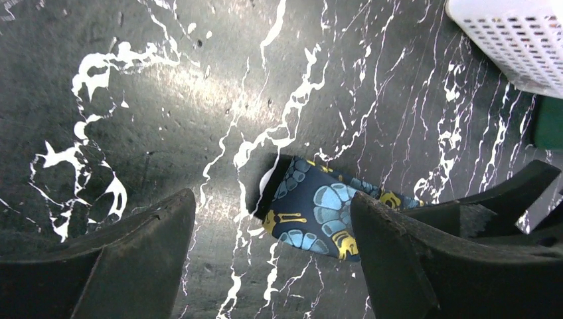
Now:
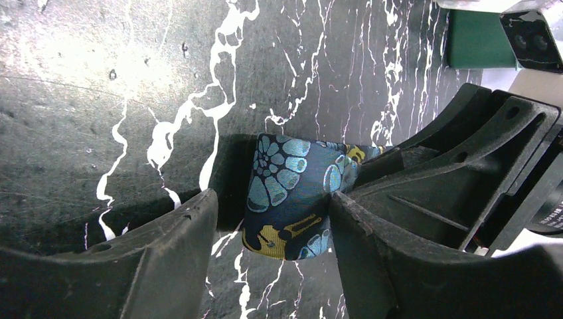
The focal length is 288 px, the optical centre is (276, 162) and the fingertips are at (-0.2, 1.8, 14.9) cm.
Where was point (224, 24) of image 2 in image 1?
[297, 90]
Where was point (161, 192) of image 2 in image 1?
[236, 182]
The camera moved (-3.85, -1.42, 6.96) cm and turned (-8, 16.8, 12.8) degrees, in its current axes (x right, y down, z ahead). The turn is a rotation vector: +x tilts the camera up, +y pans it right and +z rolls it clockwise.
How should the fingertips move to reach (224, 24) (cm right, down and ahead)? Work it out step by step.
In image 1: (297, 90)
Lens distortion: small
Corrected for the turn = (297, 90) rotated by (8, -16.8, -12.8) degrees = (188, 49)
Disparity in x = 188 - 224 = -36 px
Pixels from centre = 188 - 276 = -88 px
Depth = (focal length * move right - pixels from centre * move ahead) / disparity = (288 * (-3.85) - (-88) * 6.96) / (-36) = (-1108.8 - (-612.48)) / (-36) = -496.32 / (-36) = 13.8 cm
Right of the camera = (x - centre x) * depth / focal length = (224 - 276) * 13.8 / 288 = -2.5 cm
Down from the camera = (y - centre y) * depth / focal length = (24 - 162) * 13.8 / 288 = -6.6 cm
From the fingertips = (right, down, depth) - fingertips = (-2.5, -6.6, 13.8) - (-0.2, 1.8, 14.9) = (-2.3, -8.4, -1.1) cm
Would closing now pinch that exact spot? no
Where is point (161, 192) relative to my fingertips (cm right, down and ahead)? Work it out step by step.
In image 1: (236, 182)
Lens distortion: small
Corrected for the turn = (236, 182) rotated by (8, -16.8, -12.8) degrees = (146, 161)
Disparity in y = 161 - 192 = -31 px
Pixels from centre = 161 - 162 = -1 px
Depth = (focal length * move down - pixels from centre * move ahead) / disparity = (288 * (-1.42) - (-1) * 6.96) / (-31) = (-408.96 - (-6.96)) / (-31) = -402 / (-31) = 13.0 cm
Right of the camera = (x - centre x) * depth / focal length = (161 - 276) * 13.0 / 288 = -5.2 cm
Down from the camera = (y - centre y) * depth / focal length = (192 - 162) * 13.0 / 288 = 1.4 cm
From the fingertips = (right, down, depth) - fingertips = (-5.2, 1.4, 13.0) - (-0.2, 1.8, 14.9) = (-5.0, -0.4, -1.9) cm
Would closing now pinch that exact spot? maybe
